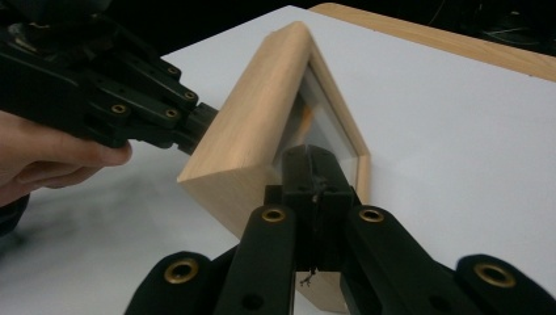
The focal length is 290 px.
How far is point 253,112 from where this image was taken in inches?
3.69

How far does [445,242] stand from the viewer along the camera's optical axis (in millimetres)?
185

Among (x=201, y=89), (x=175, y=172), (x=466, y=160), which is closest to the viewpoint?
(x=466, y=160)

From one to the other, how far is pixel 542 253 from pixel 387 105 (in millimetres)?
170

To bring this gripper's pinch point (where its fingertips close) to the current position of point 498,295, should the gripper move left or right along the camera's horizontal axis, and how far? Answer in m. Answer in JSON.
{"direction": "right", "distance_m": 0.029}

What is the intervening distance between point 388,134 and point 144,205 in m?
0.22

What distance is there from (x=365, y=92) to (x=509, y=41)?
168.2 cm

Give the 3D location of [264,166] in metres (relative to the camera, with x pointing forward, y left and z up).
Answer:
(0.082, 0.004, -0.003)

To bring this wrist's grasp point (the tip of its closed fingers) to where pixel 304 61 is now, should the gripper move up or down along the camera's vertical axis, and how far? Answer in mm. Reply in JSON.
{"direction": "up", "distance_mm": 54}

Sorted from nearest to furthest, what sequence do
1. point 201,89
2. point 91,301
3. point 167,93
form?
point 167,93 < point 91,301 < point 201,89

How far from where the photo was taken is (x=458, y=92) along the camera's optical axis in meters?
0.29

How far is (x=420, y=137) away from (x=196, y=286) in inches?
9.89

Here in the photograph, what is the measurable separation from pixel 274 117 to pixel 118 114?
0.07m

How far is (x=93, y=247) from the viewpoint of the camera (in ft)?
0.71

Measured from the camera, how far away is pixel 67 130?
4.95 inches

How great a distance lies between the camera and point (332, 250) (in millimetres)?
79

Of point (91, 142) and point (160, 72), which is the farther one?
point (160, 72)

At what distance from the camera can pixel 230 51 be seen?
429 millimetres

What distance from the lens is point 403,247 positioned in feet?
0.20

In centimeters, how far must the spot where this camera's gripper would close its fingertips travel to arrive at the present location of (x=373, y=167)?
14.2

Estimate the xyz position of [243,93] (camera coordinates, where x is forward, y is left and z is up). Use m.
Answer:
(0.116, 0.014, 0.026)

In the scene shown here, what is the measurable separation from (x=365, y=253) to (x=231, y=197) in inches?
1.71

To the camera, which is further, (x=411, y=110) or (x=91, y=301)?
(x=411, y=110)

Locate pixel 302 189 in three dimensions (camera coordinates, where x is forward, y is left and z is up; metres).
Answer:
(0.077, -0.007, -0.009)

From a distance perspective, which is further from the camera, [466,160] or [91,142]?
[466,160]

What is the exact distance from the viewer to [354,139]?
0.682ft

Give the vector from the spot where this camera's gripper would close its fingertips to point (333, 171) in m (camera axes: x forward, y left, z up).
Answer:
(-0.026, -0.008, 0.002)
